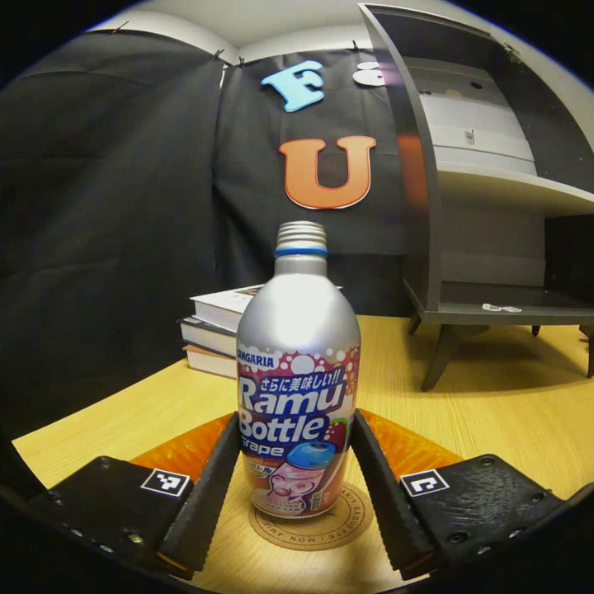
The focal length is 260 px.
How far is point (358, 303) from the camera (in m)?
0.728
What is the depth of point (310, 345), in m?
0.100
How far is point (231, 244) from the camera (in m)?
0.804
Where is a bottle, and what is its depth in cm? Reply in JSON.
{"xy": [296, 331], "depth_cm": 10.2}
